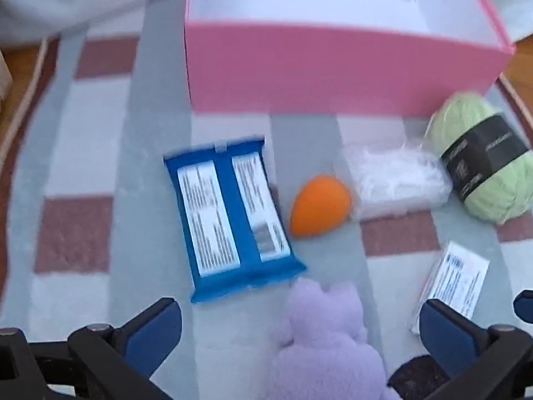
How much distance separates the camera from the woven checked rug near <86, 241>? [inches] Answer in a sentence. From where the picture was taken, the woven checked rug near <86, 241> is about 11.5 inches away.
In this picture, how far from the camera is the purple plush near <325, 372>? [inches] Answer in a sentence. Looking through the camera, the purple plush near <325, 372> is about 9.8 inches away.
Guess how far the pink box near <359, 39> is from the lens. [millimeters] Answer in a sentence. Relative to the camera, the pink box near <359, 39> sits at a depth of 304 millimeters.
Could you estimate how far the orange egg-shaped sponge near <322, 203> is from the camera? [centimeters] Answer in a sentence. The depth of the orange egg-shaped sponge near <322, 203> is 30.5 centimeters.
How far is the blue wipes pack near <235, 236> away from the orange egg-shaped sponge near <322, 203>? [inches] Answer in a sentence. From the blue wipes pack near <235, 236> to the orange egg-shaped sponge near <322, 203> it is 2.6 inches.
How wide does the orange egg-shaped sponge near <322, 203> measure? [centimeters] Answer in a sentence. A grasp on the orange egg-shaped sponge near <322, 203> requires a jaw opening of about 4.4 centimeters.
